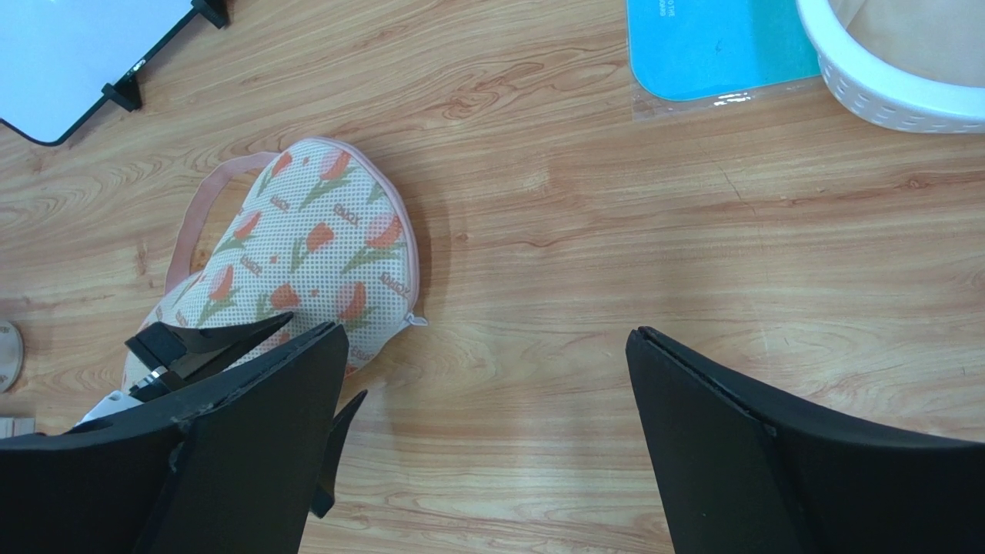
**Would it be wrong to say the part of the white basket located at (914, 105) is in the right half of the picture?**
no

**Does the right side of the frame lie nearer to the pink loop strap located at (193, 224) than the left side does?**
no

